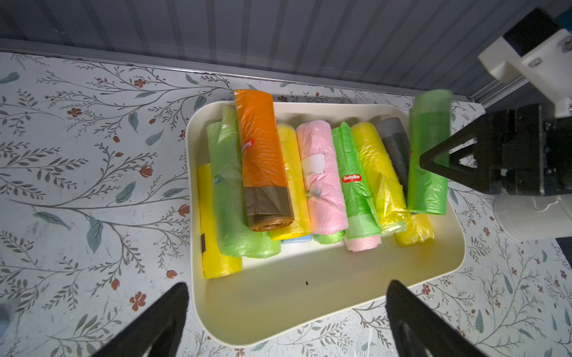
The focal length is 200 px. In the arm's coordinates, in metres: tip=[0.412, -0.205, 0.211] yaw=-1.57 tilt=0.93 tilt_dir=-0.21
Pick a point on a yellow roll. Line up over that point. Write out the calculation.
Yellow roll: pixel (219, 265)
Spot straight below the gripper: (246, 283)
Gap right in the image ≈ -0.035 m
Gap up in the image ≈ 0.018 m
Image right, in the arm's axes = (cos(yaw), sin(yaw)) = (cos(-1.57), sin(-1.57)) = (0.001, -1.000)
Image up, in the arm's axes = (-sin(yaw), cos(yaw)) = (1.000, 0.001)
Move = gap right * image right + gap up * image up = -0.035 * (0.001, -1.000) + 0.018 * (1.000, 0.001) = (0.018, 0.035) m
Target = tip + move = (0.412, -0.205) + (0.018, 0.035) = (0.430, -0.170) m
Length of the move = sqrt(0.018^2 + 0.035^2) = 0.039 m
Lined up before the move (within 0.02 m)? 0.039 >= 0.02, so no
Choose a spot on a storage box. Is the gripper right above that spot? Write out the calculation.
Storage box: pixel (289, 289)
Spot straight below the gripper: (246, 283)
Gap right in the image ≈ 0.058 m
Gap up in the image ≈ -0.007 m
Image right, in the arm's axes = (cos(yaw), sin(yaw)) = (cos(-1.57), sin(-1.57)) = (0.001, -1.000)
Image up, in the arm's axes = (-sin(yaw), cos(yaw)) = (1.000, 0.001)
Move = gap right * image right + gap up * image up = 0.058 * (0.001, -1.000) + (-0.007) * (1.000, 0.001) = (-0.007, -0.058) m
Target = tip + move = (0.412, -0.205) + (-0.007, -0.058) = (0.405, -0.263) m
Length of the move = sqrt((-0.007)^2 + (-0.058)^2) = 0.058 m
Lined up (within 0.02 m)? 0.058 >= 0.02, so no
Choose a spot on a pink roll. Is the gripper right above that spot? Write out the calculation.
Pink roll: pixel (326, 203)
Spot straight below the gripper: (246, 283)
Gap right in the image ≈ 0.075 m
Gap up in the image ≈ 0.078 m
Image right, in the arm's axes = (cos(yaw), sin(yaw)) = (cos(-1.57), sin(-1.57)) = (0.001, -1.000)
Image up, in the arm's axes = (-sin(yaw), cos(yaw)) = (1.000, 0.001)
Move = gap right * image right + gap up * image up = 0.075 * (0.001, -1.000) + 0.078 * (1.000, 0.001) = (0.078, -0.075) m
Target = tip + move = (0.412, -0.205) + (0.078, -0.075) = (0.490, -0.280) m
Length of the move = sqrt(0.078^2 + (-0.075)^2) = 0.108 m
Lined up (within 0.02 m)? 0.108 >= 0.02, so no
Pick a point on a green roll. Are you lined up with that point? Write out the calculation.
Green roll: pixel (430, 115)
Spot straight below the gripper: (246, 283)
Gap right in the image ≈ 0.197 m
Gap up in the image ≈ 0.178 m
Image right, in the arm's axes = (cos(yaw), sin(yaw)) = (cos(-1.57), sin(-1.57)) = (0.001, -1.000)
Image up, in the arm's axes = (-sin(yaw), cos(yaw)) = (1.000, 0.001)
Move = gap right * image right + gap up * image up = 0.197 * (0.001, -1.000) + 0.178 * (1.000, 0.001) = (0.178, -0.197) m
Target = tip + move = (0.412, -0.205) + (0.178, -0.197) = (0.590, -0.402) m
Length of the move = sqrt(0.178^2 + (-0.197)^2) = 0.266 m
Lined up (within 0.02 m)? 0.266 >= 0.02, so no
